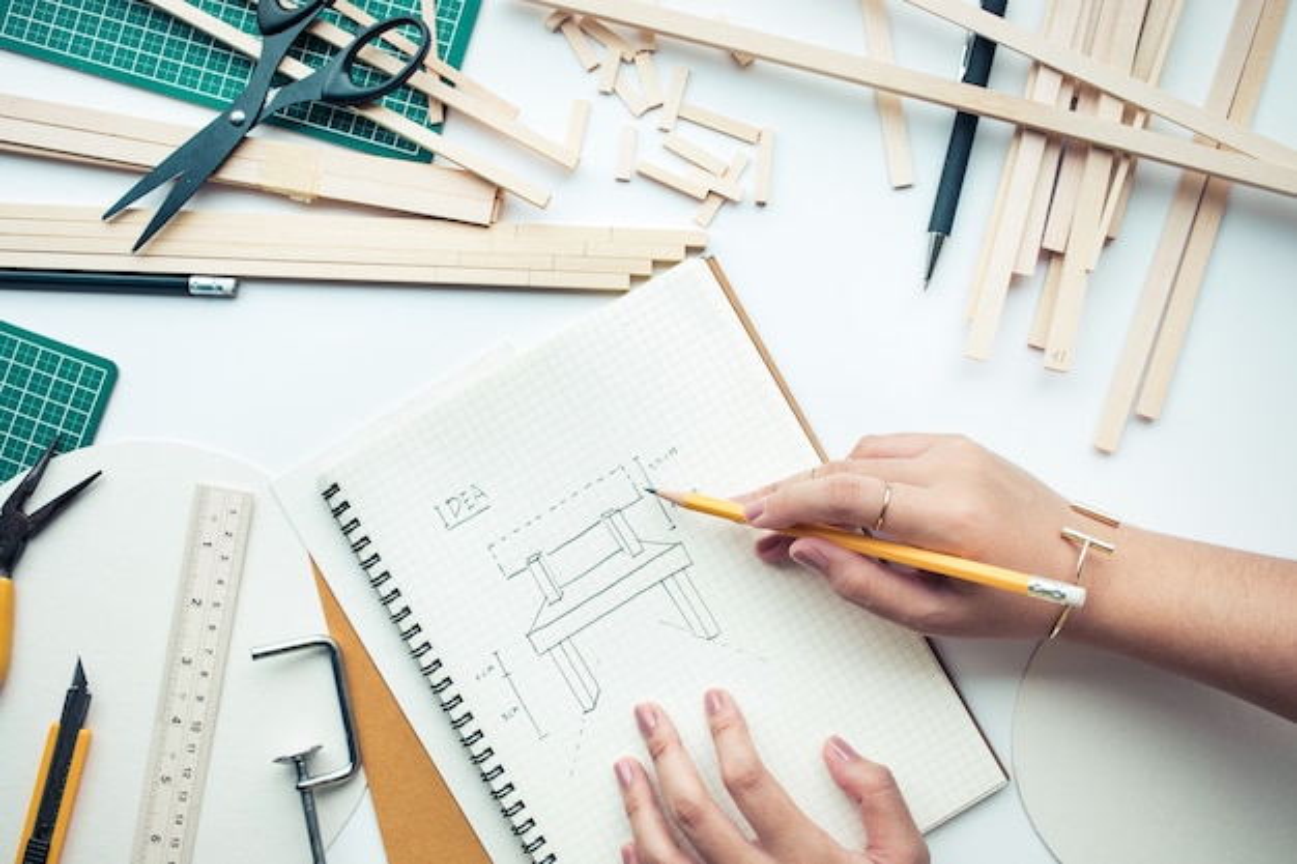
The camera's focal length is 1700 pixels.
[request] Determine the length of the yellow pencil.
(A) 28.9 cm
(B) 17.8 cm
[reply] B
[request] Width of the wooden strip near [450, 94] please. Answer in centimeters.
[reply] 0.9 cm.
[request] What's the actual width across the yellow pencil? Answer in centimeters.
[reply] 0.7 cm.
[request] distance from the yellow pencil near [898, 552] to the wooden strip near [450, 94]?
(A) 81.5 cm
(B) 28.1 cm
(C) 47.9 cm
[reply] B
